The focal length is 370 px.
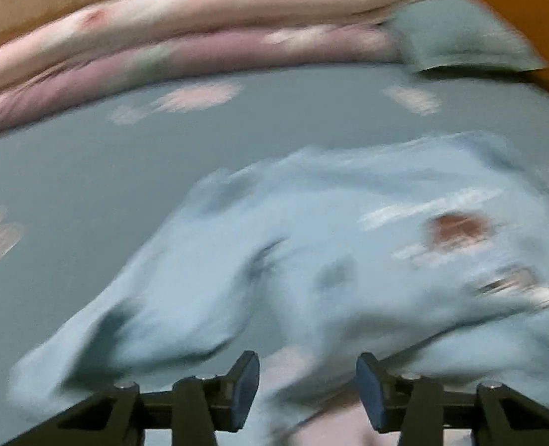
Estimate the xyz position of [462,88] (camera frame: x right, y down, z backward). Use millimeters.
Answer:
(437, -338, -765)

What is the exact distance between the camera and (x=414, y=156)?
0.475 m

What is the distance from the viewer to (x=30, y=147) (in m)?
0.567

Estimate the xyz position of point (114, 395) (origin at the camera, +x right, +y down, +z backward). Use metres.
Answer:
(-0.044, 0.045, -0.086)

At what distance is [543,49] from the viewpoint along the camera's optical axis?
77.0 centimetres

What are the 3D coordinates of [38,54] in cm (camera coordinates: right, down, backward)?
(-52.2, -38.6, -63.1)

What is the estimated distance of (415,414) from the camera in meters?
0.073

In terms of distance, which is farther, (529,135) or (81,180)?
(529,135)

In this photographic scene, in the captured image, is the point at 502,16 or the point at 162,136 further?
the point at 502,16

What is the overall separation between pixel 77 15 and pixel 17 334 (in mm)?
708

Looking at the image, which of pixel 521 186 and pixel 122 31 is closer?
pixel 521 186

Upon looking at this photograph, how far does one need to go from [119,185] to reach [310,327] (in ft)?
0.996

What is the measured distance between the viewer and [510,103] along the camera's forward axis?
728 mm

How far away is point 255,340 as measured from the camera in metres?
0.261

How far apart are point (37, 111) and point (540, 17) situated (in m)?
1.322

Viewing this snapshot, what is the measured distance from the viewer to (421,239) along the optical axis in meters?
0.340

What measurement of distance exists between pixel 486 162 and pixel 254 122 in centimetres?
35.4

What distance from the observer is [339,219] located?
14.55 inches

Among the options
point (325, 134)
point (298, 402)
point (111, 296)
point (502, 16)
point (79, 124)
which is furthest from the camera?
point (502, 16)

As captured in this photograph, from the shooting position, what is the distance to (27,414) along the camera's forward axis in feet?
0.666

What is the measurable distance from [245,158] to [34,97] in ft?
1.874

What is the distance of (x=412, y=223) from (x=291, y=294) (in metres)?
0.156

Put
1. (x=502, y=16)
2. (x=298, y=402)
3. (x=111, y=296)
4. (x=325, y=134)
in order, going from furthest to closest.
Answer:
(x=502, y=16)
(x=325, y=134)
(x=111, y=296)
(x=298, y=402)
